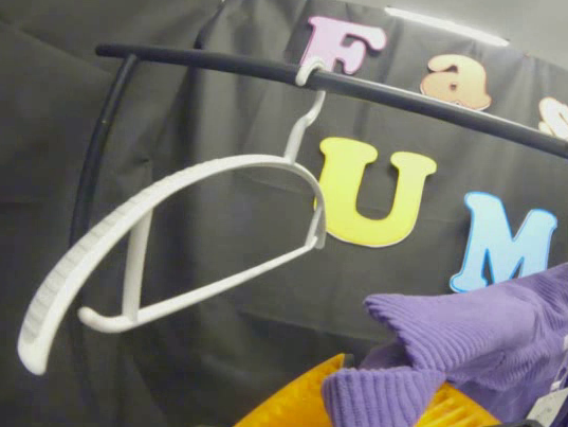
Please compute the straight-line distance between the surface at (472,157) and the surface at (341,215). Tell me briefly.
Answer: 45.5 cm
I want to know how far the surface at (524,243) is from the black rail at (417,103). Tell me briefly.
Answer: About 87.9 cm, straight-line.
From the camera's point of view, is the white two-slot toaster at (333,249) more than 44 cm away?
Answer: This photo doesn't show any white two-slot toaster.
